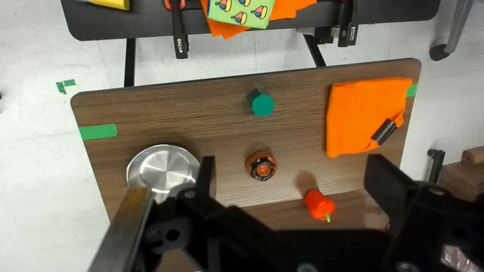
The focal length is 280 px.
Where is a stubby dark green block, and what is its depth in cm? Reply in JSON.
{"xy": [261, 102], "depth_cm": 47.4}
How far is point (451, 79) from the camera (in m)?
1.39
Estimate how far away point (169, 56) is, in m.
1.11
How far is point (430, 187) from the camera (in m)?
0.12
